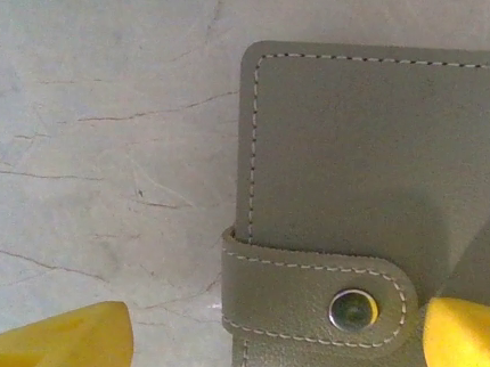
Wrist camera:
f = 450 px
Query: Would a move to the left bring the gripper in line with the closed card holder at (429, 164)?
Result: No.
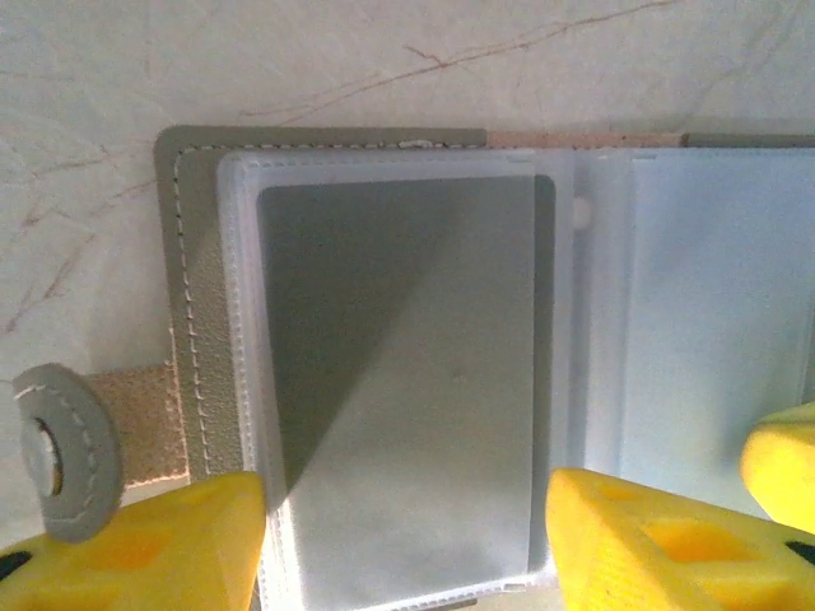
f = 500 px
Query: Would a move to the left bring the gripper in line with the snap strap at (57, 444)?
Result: Yes.
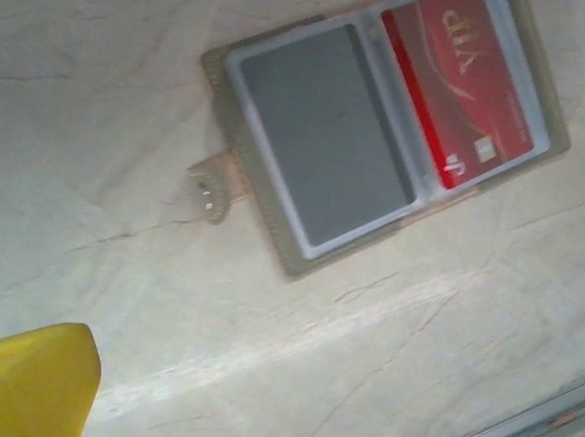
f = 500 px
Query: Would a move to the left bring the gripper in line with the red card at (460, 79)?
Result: No.
